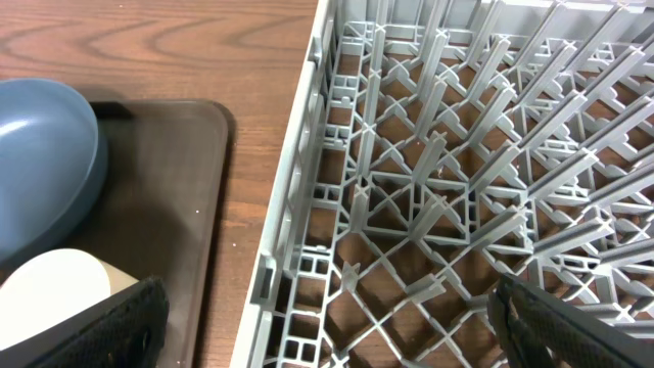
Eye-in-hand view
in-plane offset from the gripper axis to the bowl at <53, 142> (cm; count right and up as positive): [-30, -4]
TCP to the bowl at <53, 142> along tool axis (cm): 27
